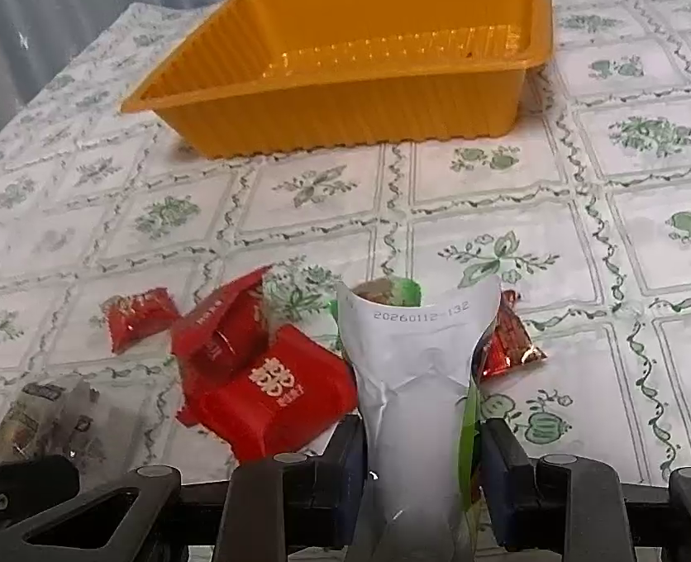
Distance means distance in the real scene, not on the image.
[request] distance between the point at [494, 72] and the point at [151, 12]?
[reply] approximately 686mm
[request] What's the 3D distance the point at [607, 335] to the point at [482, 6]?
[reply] approximately 327mm
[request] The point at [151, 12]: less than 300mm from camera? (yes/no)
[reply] no
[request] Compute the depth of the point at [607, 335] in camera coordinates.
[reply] approximately 224mm
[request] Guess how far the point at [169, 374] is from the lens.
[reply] approximately 279mm
